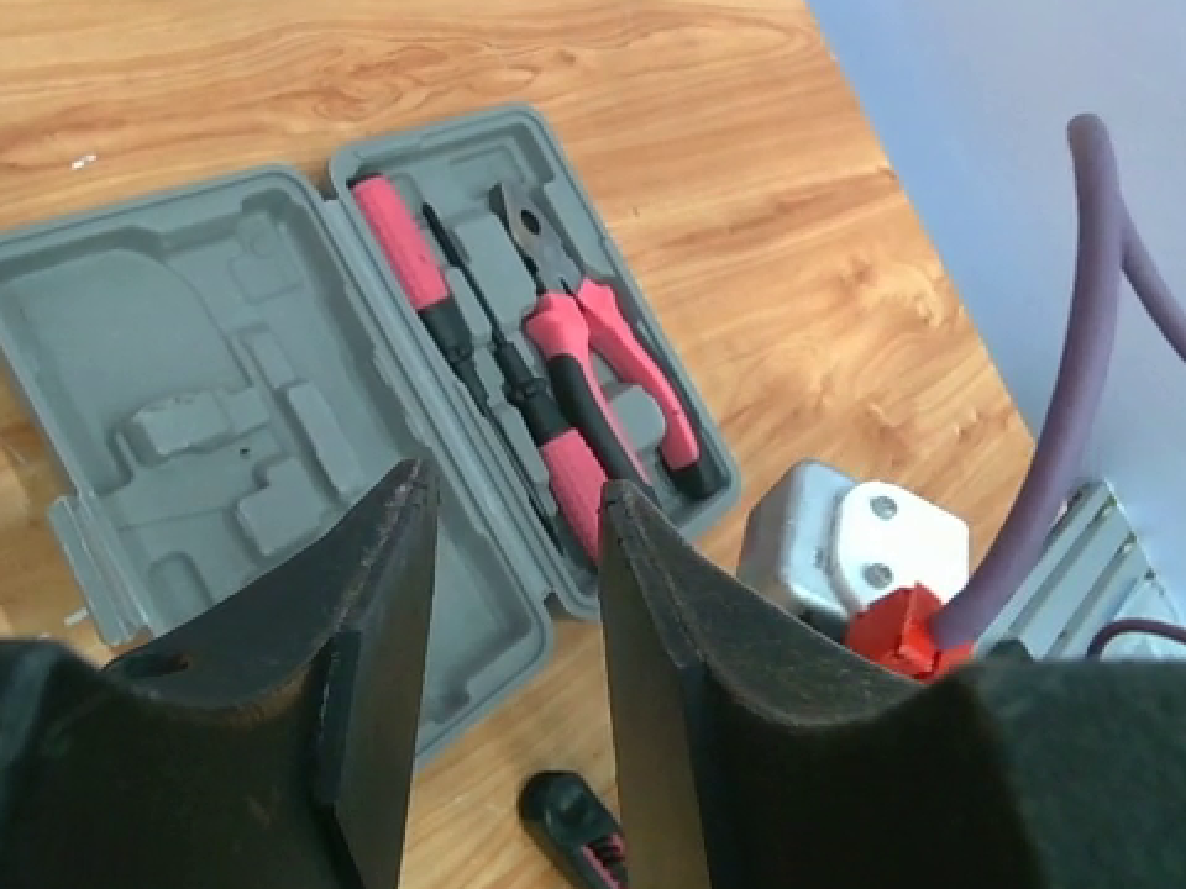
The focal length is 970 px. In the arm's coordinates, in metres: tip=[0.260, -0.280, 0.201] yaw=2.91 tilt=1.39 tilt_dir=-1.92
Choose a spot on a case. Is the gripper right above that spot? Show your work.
Case: pixel (221, 361)
Where the gripper would land: (167, 673)
Offset right in the image ≈ -0.003 m
Offset up in the image ≈ 0.101 m
Image right, in the arm's axes = (cos(yaw), sin(yaw)) = (cos(2.91), sin(2.91)) = (-0.973, 0.230)
Image up, in the arm's axes = (-sin(yaw), cos(yaw)) = (-0.230, -0.973)
Move = offset right · image right + offset up · image up = -0.003 · (-0.973, 0.230) + 0.101 · (-0.230, -0.973) = (-0.020, -0.099) m
New position = tip + move = (0.260, -0.280) + (-0.020, -0.099) = (0.240, -0.379) m
Distance to move = √((-0.020)² + (-0.099)²) = 0.101 m
Lined up (within 0.02 m)? 0.101 ≥ 0.02, so no
